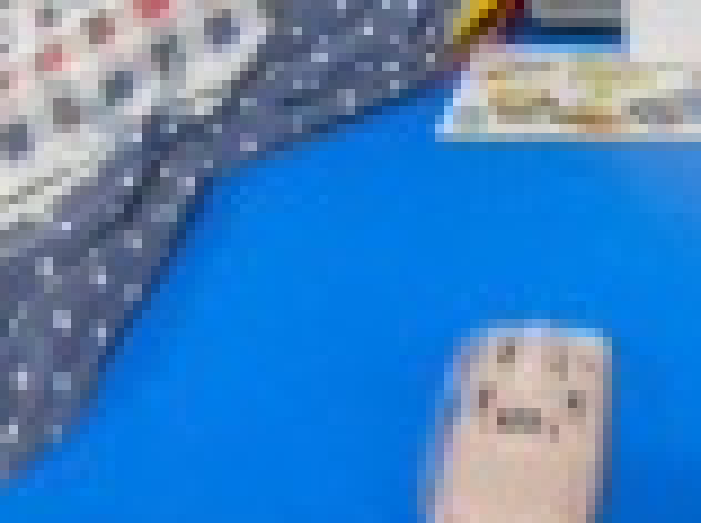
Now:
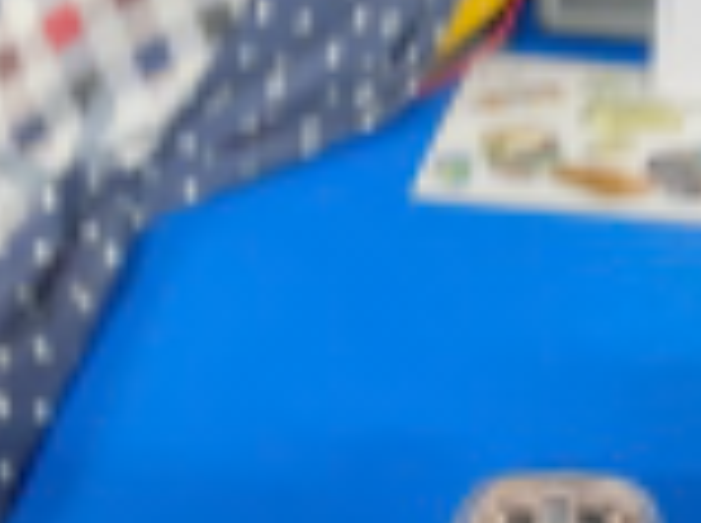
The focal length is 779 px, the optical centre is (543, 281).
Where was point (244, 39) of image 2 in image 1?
[293, 19]
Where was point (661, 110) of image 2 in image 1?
[635, 72]
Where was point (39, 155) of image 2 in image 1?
[124, 106]
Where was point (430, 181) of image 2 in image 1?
[450, 126]
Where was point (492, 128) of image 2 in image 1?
[497, 90]
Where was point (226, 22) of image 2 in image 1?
[279, 3]
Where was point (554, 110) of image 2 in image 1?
[547, 77]
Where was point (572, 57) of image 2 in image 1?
[558, 42]
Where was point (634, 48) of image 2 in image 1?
[609, 31]
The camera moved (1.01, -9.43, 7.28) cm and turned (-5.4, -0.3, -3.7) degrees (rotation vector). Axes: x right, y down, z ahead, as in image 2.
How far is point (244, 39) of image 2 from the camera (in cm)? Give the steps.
Match in image 1: (293, 19)
Lens distortion: too large to triangulate
Depth ≈ 36.3 cm
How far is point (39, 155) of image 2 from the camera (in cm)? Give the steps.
Match in image 1: (124, 106)
Lens distortion: too large to triangulate
Depth ≈ 31.9 cm
